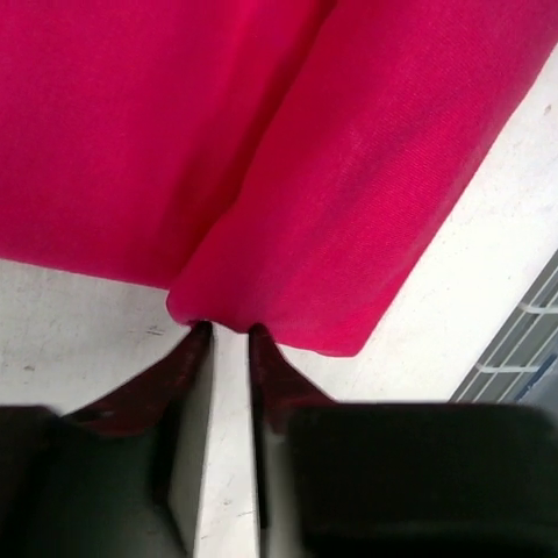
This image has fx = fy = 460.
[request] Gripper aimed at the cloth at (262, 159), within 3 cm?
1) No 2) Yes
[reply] 1) No
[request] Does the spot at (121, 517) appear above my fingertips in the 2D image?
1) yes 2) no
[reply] 2) no
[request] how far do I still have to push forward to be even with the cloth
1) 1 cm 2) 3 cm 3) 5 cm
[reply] 2) 3 cm
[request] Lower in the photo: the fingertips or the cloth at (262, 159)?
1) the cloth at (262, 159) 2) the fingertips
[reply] 2) the fingertips
